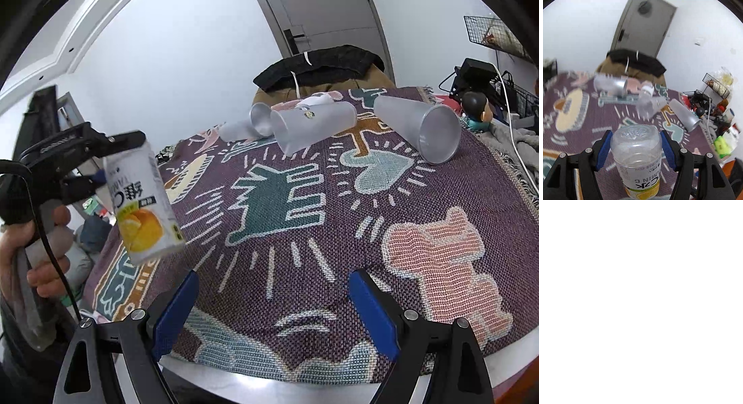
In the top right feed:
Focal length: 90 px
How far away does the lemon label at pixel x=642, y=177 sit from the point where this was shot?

81 mm

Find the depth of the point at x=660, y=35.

1504 mm

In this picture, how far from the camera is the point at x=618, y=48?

1451 mm

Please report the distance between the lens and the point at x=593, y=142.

217 mm

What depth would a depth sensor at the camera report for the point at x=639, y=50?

1602 mm

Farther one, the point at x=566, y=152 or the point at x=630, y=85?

The point at x=630, y=85

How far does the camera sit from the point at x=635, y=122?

343 mm

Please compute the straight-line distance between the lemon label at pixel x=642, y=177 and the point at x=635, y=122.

263 mm

